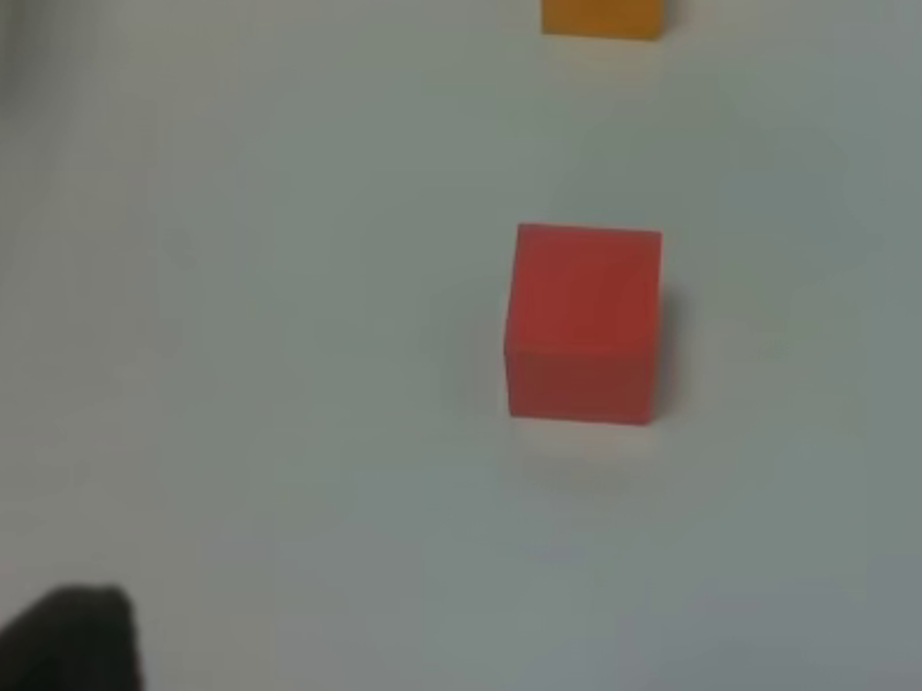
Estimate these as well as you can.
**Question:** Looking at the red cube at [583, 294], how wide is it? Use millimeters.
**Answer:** 40 mm, roughly.

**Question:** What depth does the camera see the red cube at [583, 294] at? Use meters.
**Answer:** It's about 0.372 m away.

